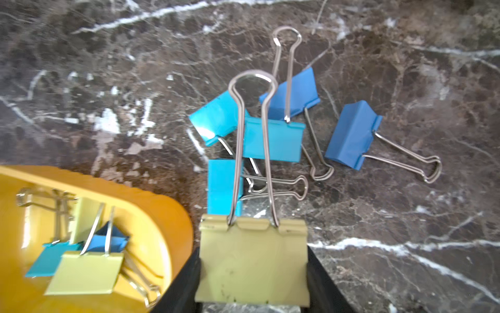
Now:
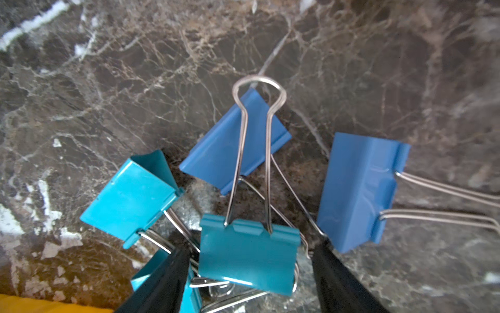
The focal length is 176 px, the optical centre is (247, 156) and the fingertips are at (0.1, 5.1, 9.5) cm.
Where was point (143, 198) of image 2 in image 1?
[229, 114]
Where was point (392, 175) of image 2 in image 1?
[371, 133]
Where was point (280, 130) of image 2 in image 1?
[315, 94]
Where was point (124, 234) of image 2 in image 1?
[209, 136]
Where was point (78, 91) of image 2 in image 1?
[197, 50]
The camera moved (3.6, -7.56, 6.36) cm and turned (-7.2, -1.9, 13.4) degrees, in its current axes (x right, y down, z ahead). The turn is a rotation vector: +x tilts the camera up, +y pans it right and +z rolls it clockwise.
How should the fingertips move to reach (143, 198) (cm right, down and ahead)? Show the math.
Same point in image 1: (229, 114)
Lens distortion: small
With the camera's turn undone = (229, 114) rotated by (7.2, 1.9, -13.4) degrees = (222, 95)
Shift in y = 95 − 198 = -103 px
Pixels from centre = 95 − 156 = -61 px
Depth = (focal length × move down − pixels from centre × move ahead) / shift = (176 × (-7.56) − (-61) × 6.36) / (-103) = (-1330.56 − (-387.96)) / (-103) = -942.6 / (-103) = 9.2 cm
Right of the camera ≈ -5.4 cm
Down from the camera ≈ 2.0 cm
From the fingertips = (right, down, depth) − fingertips = (-5.4, 2.0, 9.2) − (0.1, 5.1, 9.5) = (-5.5, -3.1, -0.3) cm
Between the fingers? no
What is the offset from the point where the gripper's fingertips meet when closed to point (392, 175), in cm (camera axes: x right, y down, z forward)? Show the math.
Same point in image 1: (371, 133)
Lens distortion: small
With the camera's turn undone = (371, 133) rotated by (7.2, 1.9, -13.4) degrees = (373, 78)
Shift in y = 78 − 175 = -97 px
Pixels from centre = 78 − 156 = -78 px
Depth = (focal length × move down − pixels from centre × move ahead) / shift = (176 × (-7.56) − (-78) × 6.36) / (-97) = (-1330.56 − (-496.08)) / (-97) = -834.48 / (-97) = 8.6 cm
Right of the camera = (x − centre x) × depth / focal length = (392 − 247) × 8.6 / 176 = 7.1 cm
Down from the camera = (y − centre y) × depth / focal length = (175 − 156) × 8.6 / 176 = 0.9 cm
From the fingertips = (right, down, depth) − fingertips = (7.1, 0.9, 8.6) − (0.1, 5.1, 9.5) = (7.0, -4.2, -0.9) cm
Between the fingers? no
